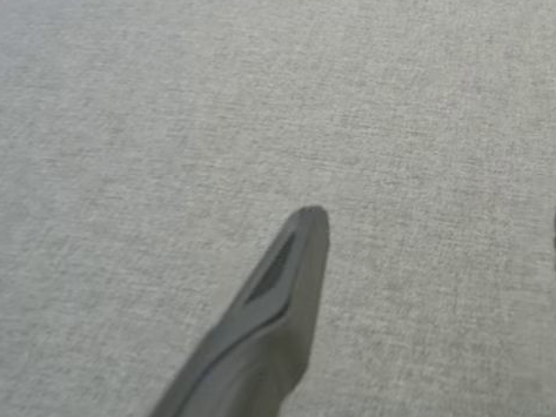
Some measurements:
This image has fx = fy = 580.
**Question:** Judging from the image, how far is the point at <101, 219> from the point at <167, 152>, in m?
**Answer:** 0.029 meters

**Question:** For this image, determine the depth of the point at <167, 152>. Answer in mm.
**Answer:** 198 millimeters

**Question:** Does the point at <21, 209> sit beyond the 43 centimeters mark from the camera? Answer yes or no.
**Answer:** No

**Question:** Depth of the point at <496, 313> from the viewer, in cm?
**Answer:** 14.4 centimeters

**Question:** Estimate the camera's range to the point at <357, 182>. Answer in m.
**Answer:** 0.176 meters

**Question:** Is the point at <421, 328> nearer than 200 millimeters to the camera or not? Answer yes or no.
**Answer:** Yes

